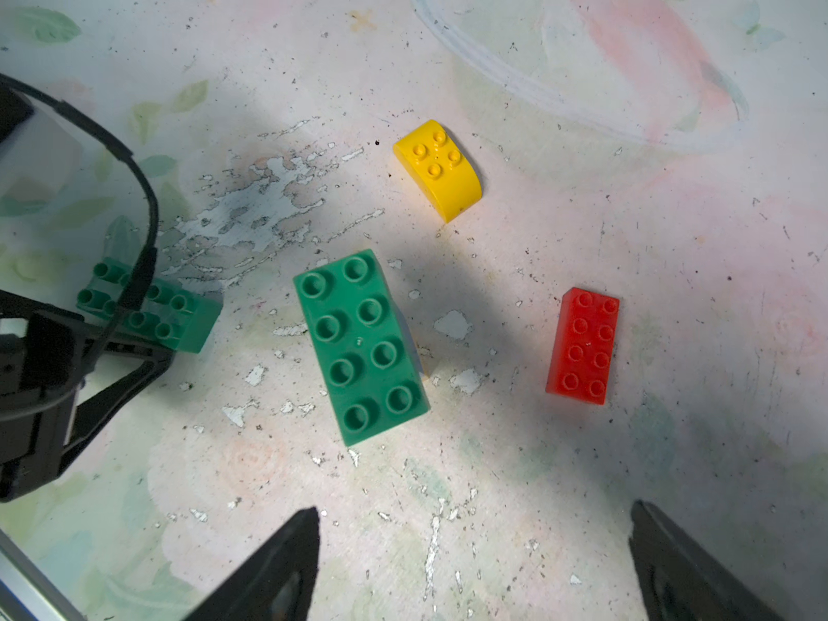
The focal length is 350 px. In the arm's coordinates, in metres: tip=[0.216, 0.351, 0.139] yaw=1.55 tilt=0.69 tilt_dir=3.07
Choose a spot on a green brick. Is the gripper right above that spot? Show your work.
Green brick: pixel (364, 343)
Where the gripper would land: (458, 455)
Offset right in the image ≈ -0.038 m
Offset up in the image ≈ 0.049 m
Image right, in the arm's axes = (cos(yaw), sin(yaw)) = (cos(1.55), sin(1.55)) = (0.021, 1.000)
Image up, in the arm's axes = (-sin(yaw), cos(yaw)) = (-1.000, 0.021)
Move = offset right · image right + offset up · image up = -0.038 · (0.021, 1.000) + 0.049 · (-1.000, 0.021) = (-0.050, -0.037) m
Target = tip + move = (0.216, 0.351) + (-0.050, -0.037) = (0.166, 0.314) m
Distance to move = √((-0.050)² + (-0.037)²) = 0.062 m
Lined up (within 0.02 m)? 0.062 ≥ 0.02, so no
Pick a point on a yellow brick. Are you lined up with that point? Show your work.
Yellow brick: pixel (429, 153)
Where the gripper would land: (458, 455)
Offset right in the image ≈ -0.023 m
Offset up in the image ≈ 0.181 m
Image right, in the arm's axes = (cos(yaw), sin(yaw)) = (cos(1.55), sin(1.55)) = (0.021, 1.000)
Image up, in the arm's axes = (-sin(yaw), cos(yaw)) = (-1.000, 0.021)
Move = offset right · image right + offset up · image up = -0.023 · (0.021, 1.000) + 0.181 · (-1.000, 0.021) = (-0.181, -0.019) m
Target = tip + move = (0.216, 0.351) + (-0.181, -0.019) = (0.035, 0.332) m
Distance to move = √((-0.181)² + (-0.019)²) = 0.182 m
Lined up (within 0.02 m)? 0.182 ≥ 0.02, so no
